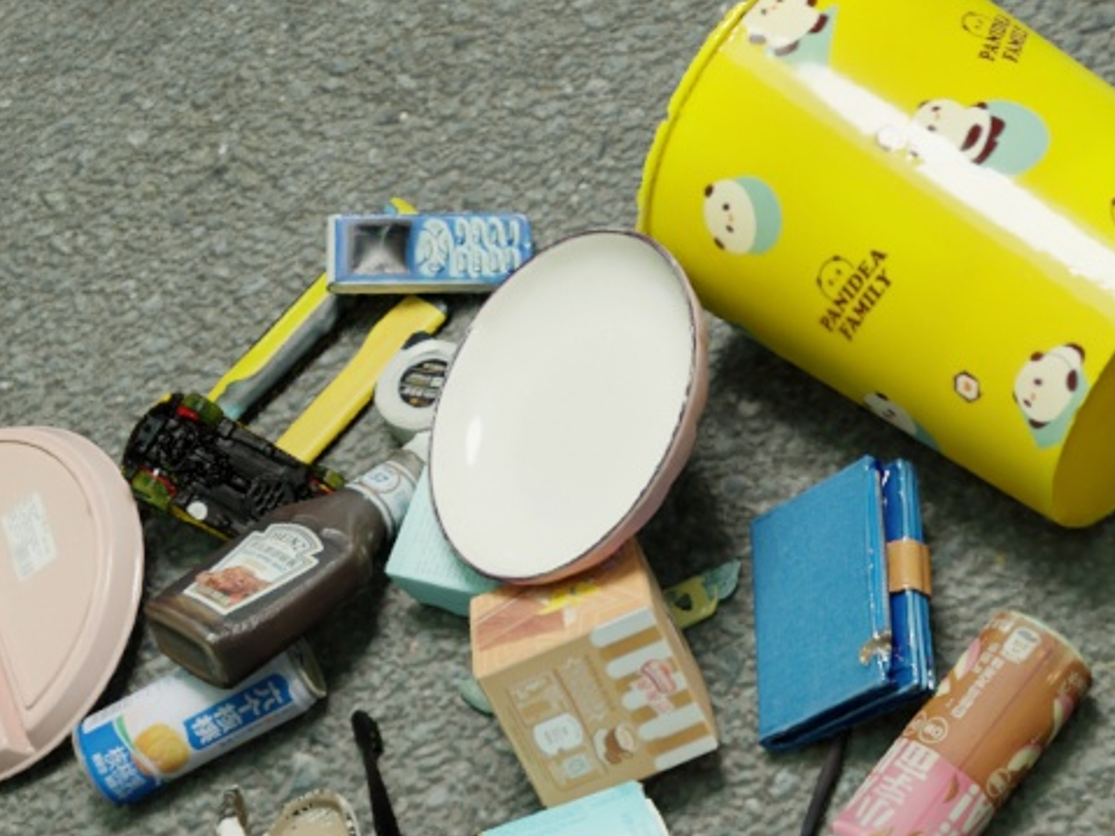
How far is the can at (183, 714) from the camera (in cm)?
118.6
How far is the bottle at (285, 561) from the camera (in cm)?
118.0
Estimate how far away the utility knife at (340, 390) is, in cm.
128.7
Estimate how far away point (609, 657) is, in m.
1.042
